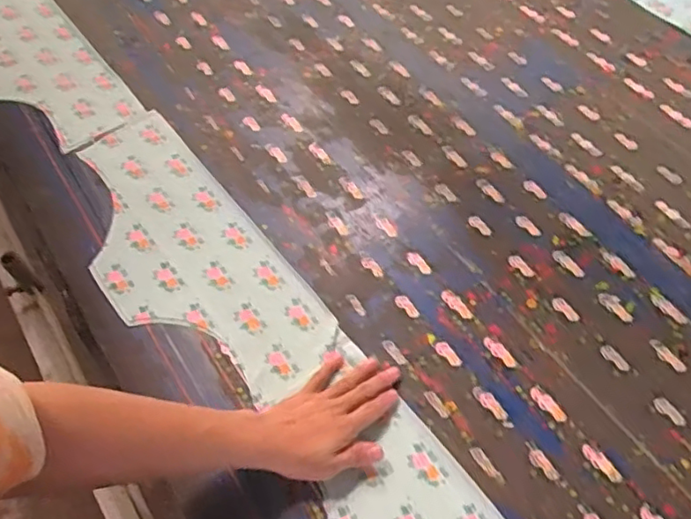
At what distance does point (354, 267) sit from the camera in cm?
75.3

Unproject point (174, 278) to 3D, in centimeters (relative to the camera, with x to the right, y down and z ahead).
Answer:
(-21.5, 2.3, 75.1)

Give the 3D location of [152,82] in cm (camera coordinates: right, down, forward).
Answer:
(-31.1, -28.5, 96.4)

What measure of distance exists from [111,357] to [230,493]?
22.2 centimetres

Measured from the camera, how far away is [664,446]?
24.76 inches

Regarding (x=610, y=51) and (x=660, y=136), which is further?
(x=610, y=51)

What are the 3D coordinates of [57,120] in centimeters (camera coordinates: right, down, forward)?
(-43.5, -21.1, 90.7)

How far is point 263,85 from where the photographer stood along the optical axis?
93.9cm

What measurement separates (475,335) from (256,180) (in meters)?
0.368

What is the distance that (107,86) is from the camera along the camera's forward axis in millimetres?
922

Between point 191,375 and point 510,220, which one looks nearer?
point 191,375

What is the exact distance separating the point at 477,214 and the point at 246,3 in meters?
0.585

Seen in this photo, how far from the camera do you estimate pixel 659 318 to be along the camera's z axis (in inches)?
27.91

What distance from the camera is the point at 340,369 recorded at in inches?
26.56

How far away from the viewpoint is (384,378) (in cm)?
66.1

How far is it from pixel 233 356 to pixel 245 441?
0.156 metres

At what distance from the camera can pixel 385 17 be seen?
41.32 inches

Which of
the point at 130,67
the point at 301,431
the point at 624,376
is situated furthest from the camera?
the point at 130,67

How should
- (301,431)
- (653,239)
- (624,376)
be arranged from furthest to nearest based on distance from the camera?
(653,239), (624,376), (301,431)

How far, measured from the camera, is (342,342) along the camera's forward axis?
69.5 centimetres

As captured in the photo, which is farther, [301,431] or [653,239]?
[653,239]

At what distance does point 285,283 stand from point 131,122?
37.3 centimetres

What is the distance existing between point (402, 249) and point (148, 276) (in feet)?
1.055
